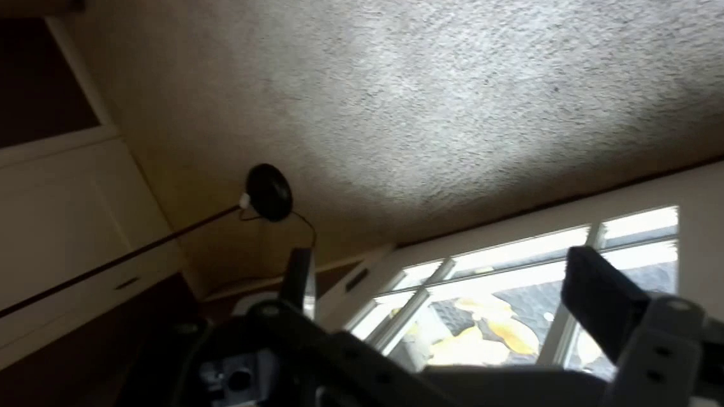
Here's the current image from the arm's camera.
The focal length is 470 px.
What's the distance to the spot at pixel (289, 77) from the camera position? Approximately 5.4ft
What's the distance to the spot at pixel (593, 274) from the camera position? Approximately 0.5ft
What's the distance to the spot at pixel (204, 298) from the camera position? Approximately 7.8ft
